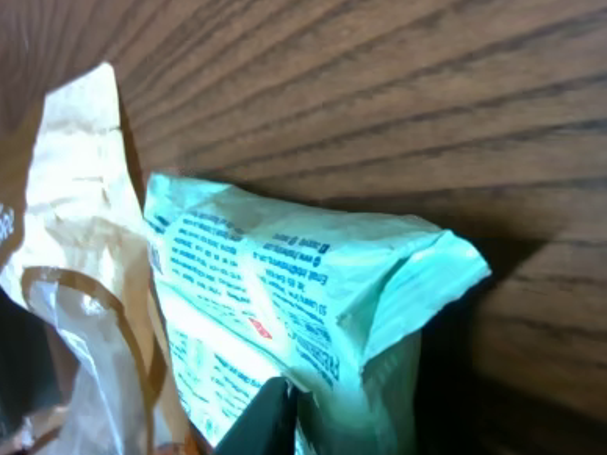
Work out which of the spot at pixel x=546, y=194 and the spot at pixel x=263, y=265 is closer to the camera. The spot at pixel x=546, y=194
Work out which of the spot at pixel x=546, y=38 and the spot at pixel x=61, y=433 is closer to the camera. The spot at pixel x=546, y=38
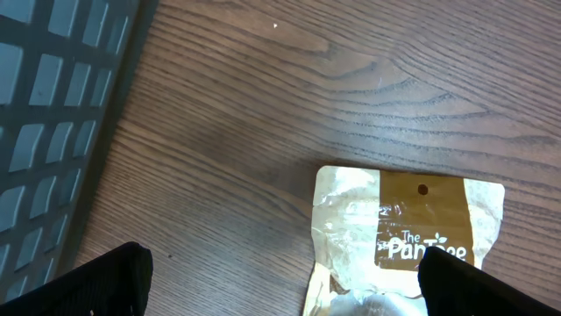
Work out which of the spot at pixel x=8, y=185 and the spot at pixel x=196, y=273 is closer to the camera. The spot at pixel x=8, y=185
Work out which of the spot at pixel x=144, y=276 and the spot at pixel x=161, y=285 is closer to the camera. The spot at pixel x=144, y=276
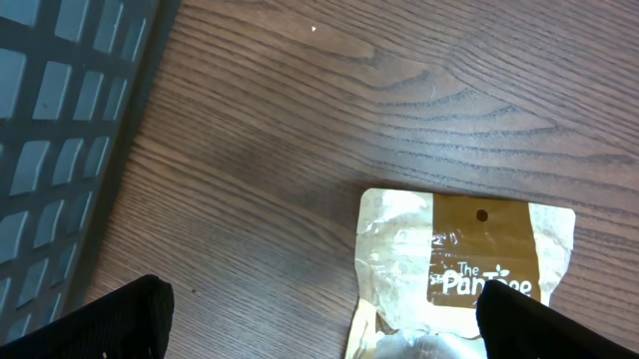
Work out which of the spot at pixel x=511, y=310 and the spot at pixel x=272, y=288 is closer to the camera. The spot at pixel x=511, y=310
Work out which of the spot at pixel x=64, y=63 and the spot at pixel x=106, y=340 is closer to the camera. The spot at pixel x=106, y=340
